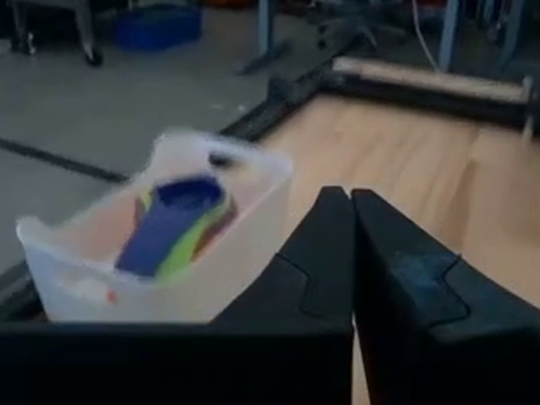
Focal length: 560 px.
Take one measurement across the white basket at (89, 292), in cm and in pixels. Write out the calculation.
Actual size: about 20.1 cm
Opposite edges: (18, 226), (283, 226)
Size in pixels = 283 - 18 = 265 px
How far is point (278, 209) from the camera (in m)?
0.466
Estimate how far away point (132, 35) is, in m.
3.937
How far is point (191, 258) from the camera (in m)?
0.382
